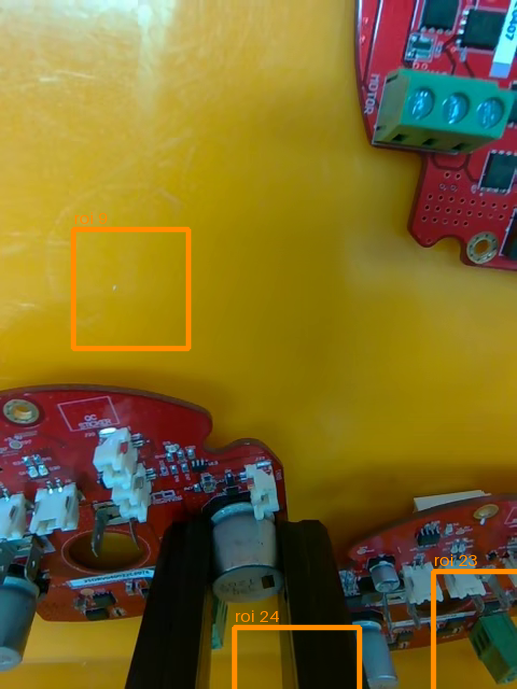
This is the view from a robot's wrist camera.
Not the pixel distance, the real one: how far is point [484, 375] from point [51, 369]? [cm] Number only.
9.9
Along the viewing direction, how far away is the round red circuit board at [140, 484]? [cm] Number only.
9.2
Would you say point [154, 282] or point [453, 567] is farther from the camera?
point [453, 567]
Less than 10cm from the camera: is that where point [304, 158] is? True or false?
true
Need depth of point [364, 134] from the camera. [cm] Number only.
7.6
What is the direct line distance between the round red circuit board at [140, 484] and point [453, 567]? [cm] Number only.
8.5
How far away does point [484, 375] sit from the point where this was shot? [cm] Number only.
10.1
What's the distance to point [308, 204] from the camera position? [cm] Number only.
8.0
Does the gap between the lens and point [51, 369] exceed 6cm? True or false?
true
